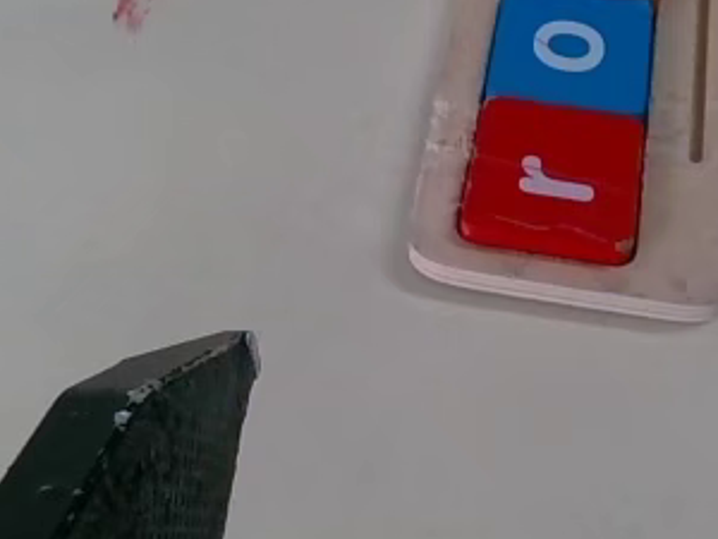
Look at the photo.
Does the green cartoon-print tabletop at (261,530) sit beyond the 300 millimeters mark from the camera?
No green cartoon-print tabletop in view
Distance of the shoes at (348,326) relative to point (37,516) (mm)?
Not found
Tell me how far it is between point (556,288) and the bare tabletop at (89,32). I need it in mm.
111 millimeters
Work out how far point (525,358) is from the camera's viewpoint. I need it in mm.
163 millimeters
